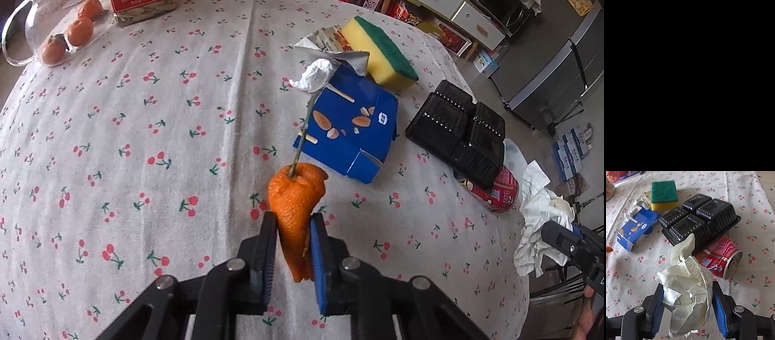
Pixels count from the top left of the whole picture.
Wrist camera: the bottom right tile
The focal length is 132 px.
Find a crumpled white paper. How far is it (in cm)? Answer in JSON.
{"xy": [688, 293], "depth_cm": 9.5}
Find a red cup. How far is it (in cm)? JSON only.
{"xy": [720, 257], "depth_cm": 17.1}
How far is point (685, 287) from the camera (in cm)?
9.8
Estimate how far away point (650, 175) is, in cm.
40.0
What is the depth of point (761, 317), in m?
0.07
